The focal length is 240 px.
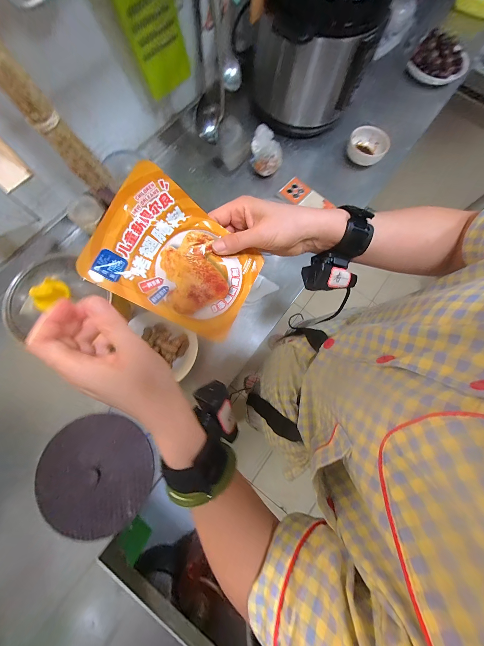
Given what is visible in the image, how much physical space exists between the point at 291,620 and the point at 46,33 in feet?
2.563

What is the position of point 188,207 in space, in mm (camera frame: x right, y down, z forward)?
(-51, -110, 227)

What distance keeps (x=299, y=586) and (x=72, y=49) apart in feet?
2.550

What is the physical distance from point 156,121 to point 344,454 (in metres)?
0.764

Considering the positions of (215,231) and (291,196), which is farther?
(291,196)

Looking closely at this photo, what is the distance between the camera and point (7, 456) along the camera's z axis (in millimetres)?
523

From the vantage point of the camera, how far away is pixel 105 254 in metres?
0.205

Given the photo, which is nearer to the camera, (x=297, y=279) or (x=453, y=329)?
(x=453, y=329)

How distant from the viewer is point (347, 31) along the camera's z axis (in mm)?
460

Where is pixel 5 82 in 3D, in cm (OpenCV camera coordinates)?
(-27.8, -28.3, 28.1)

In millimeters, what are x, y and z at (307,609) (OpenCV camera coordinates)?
(48, 207, 170)

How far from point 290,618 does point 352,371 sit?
7.69 inches

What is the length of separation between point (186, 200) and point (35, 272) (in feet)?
1.174

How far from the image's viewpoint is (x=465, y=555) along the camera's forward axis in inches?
4.75

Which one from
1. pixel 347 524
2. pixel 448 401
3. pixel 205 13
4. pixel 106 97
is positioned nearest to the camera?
pixel 448 401

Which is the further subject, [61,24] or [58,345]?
[61,24]

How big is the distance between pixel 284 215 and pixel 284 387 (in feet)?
0.873

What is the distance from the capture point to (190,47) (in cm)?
47.8

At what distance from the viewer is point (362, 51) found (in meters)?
0.500

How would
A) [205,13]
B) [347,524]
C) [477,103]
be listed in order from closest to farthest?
[347,524] → [205,13] → [477,103]

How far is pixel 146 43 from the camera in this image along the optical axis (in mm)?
436

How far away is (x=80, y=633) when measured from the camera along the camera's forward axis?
482 mm

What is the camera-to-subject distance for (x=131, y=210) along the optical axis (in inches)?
8.07
